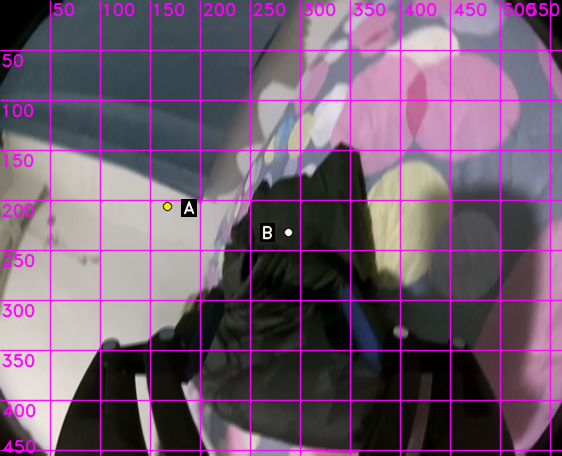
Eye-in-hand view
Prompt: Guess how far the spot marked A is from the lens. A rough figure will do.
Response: 107 centimetres

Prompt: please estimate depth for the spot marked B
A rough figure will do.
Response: 27 centimetres

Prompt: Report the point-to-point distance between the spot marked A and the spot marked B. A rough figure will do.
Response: 105 centimetres

